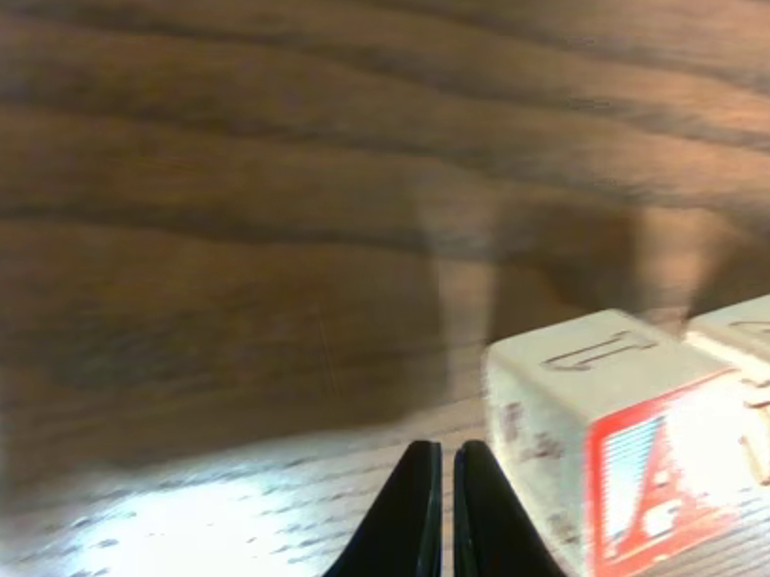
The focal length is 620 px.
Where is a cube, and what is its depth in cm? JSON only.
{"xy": [613, 403], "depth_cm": 8.7}
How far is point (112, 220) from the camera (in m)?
0.08
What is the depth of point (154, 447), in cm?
9.0
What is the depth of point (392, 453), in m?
0.11
